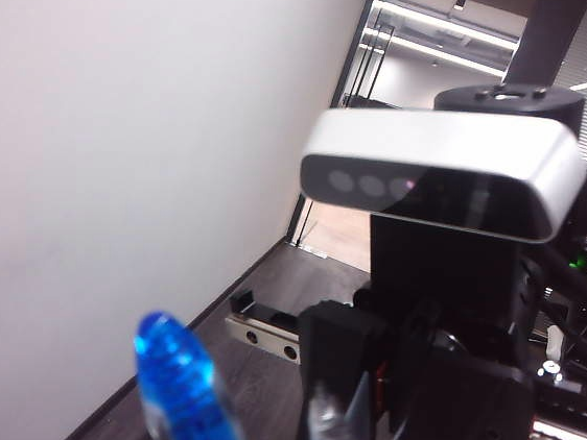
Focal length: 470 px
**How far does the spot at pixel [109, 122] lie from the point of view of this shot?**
87.0 cm

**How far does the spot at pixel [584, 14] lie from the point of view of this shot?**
221.9 cm

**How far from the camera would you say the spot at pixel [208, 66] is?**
110.3 cm

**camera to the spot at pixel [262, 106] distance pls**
145.3 cm

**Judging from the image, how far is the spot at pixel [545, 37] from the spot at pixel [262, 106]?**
167.8 cm

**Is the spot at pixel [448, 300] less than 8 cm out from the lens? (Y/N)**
N

